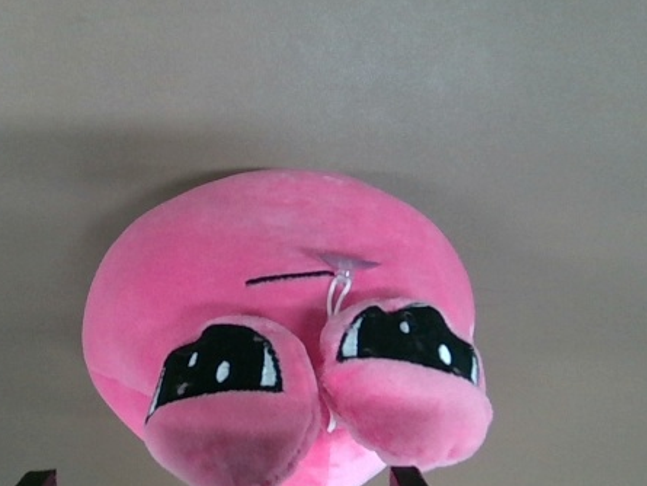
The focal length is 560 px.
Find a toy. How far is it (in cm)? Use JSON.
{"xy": [279, 317], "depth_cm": 20.7}
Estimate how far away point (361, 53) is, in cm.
30.4
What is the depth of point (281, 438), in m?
0.16
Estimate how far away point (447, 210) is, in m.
0.33
